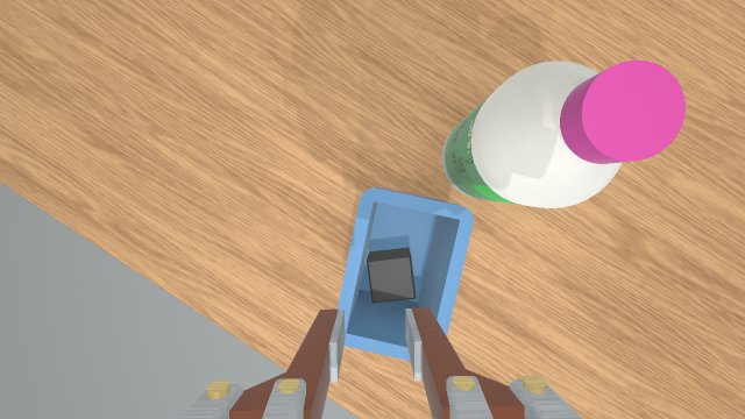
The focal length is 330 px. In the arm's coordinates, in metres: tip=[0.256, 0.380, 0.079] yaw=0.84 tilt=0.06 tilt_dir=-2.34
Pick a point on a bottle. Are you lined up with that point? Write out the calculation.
Bottle: at (545, 134)
Where the gripper would land: (383, 249)
Offset right in the image ~ 0.065 m
Offset up in the image ~ 0.069 m
Image right, in the arm's axes = (cos(yaw), sin(yaw)) = (cos(0.84), sin(0.84)) = (0.667, 0.745)
Image up, in the arm's axes = (-sin(yaw), cos(yaw)) = (-0.745, 0.667)
Move = offset right * image right + offset up * image up = 0.065 * (0.667, 0.745) + 0.069 * (-0.745, 0.667) = (-0.008, 0.094) m
Goal = tip + move = (0.256, 0.380) + (-0.008, 0.094) = (0.248, 0.474) m
Distance to move = sqrt((-0.008)**2 + 0.094**2) = 0.094 m
Lined up (within 0.02 m)? 0.094 >= 0.02, so no
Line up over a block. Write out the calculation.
Block: at (390, 275)
Where the gripper would land: (383, 249)
Offset right in the image ~ 0.006 m
Offset up in the image ~ -0.012 m
Image right, in the arm's axes = (cos(yaw), sin(yaw)) = (cos(0.84), sin(0.84)) = (0.667, 0.745)
Image up, in the arm's axes = (-sin(yaw), cos(yaw)) = (-0.745, 0.667)
Move = offset right * image right + offset up * image up = 0.006 * (0.667, 0.745) + (-0.012) * (-0.745, 0.667) = (0.013, -0.004) m
Goal = tip + move = (0.256, 0.380) + (0.013, -0.004) = (0.269, 0.376) m
Distance to move = sqrt(0.013**2 + (-0.004)**2) = 0.014 m
Lined up before moving (within 0.02 m)? 0.014 < 0.02, so yes
